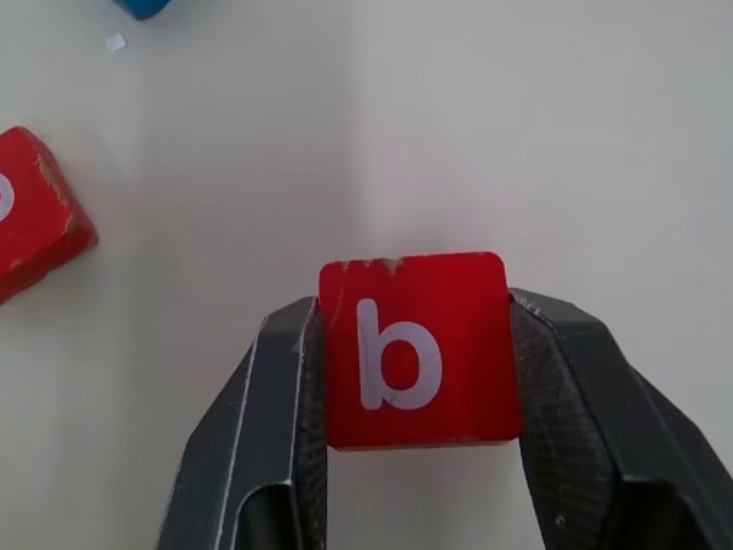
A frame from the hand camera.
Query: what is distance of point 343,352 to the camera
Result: The depth is 9.6cm.
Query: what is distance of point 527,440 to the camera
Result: The depth is 8.6cm.
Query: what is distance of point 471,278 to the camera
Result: The depth is 10.0cm.
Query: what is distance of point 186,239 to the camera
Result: The depth is 12.0cm.
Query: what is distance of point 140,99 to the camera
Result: The depth is 13.1cm.
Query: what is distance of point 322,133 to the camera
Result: The depth is 12.9cm.
